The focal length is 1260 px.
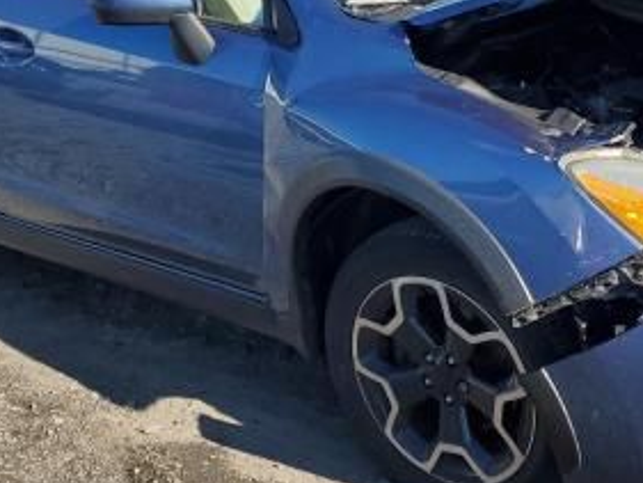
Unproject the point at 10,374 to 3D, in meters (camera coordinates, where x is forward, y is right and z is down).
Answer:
(4.23, -1.02, 0.43)

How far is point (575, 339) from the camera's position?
2.73 m

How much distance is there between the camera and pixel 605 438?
274cm

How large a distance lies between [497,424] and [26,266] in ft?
8.73

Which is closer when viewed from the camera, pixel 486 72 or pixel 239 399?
pixel 486 72

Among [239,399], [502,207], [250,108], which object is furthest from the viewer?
[239,399]

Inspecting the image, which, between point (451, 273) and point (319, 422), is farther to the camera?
point (319, 422)

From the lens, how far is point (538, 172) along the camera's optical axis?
9.01ft

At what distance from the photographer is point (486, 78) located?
318 centimetres

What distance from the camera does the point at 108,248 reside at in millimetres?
3968

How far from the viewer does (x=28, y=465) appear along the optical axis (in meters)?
3.67

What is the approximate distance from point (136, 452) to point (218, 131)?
0.97 metres

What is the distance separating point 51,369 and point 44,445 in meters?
0.50

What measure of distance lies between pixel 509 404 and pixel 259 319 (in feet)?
2.86

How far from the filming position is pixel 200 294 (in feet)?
12.2

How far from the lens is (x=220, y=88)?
3417mm

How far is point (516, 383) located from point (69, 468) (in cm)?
139

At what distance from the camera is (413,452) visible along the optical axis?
3.25m

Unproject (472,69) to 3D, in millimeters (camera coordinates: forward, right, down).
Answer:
(3190, 385, -438)

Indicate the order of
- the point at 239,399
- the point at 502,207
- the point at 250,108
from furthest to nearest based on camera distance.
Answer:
the point at 239,399 → the point at 250,108 → the point at 502,207

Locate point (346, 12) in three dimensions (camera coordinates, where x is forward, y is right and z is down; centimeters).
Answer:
(328, 7, -60)

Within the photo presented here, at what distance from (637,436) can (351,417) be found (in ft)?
3.00

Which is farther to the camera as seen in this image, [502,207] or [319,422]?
[319,422]
